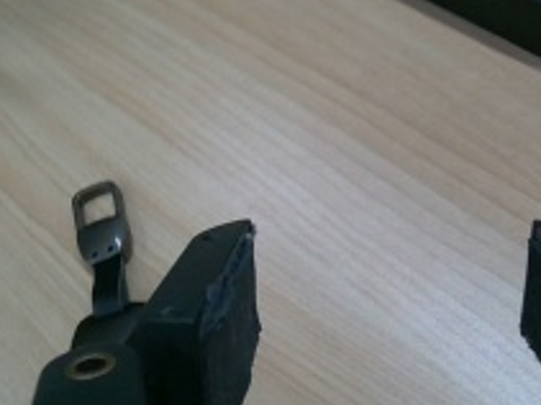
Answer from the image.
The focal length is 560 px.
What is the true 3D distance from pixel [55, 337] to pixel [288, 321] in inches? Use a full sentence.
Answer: The straight-line distance between pixel [55, 337] and pixel [288, 321] is 3.7 inches.
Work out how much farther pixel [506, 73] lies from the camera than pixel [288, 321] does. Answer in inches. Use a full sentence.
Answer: Relative to the camera, pixel [506, 73] is deeper than pixel [288, 321] by 1.5 inches.
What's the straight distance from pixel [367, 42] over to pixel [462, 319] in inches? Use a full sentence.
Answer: distance from pixel [367, 42] to pixel [462, 319] is roughly 5.9 inches
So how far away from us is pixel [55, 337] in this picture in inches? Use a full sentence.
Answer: The camera depth at pixel [55, 337] is 9.2 inches.
